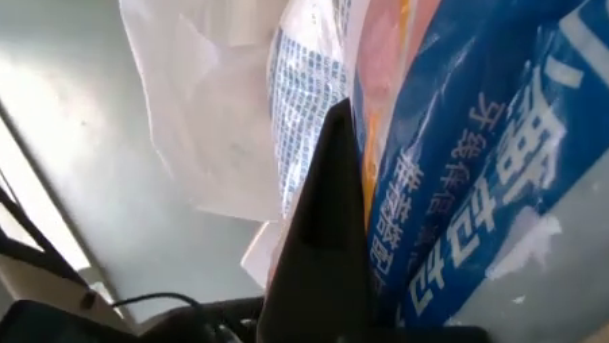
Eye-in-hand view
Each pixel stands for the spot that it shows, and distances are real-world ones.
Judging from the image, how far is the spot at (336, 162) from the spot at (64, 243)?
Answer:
203.9 cm
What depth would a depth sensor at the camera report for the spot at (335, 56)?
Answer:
11.2 cm
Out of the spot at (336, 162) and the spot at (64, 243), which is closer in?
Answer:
the spot at (336, 162)
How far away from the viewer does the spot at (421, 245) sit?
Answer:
7.3 cm
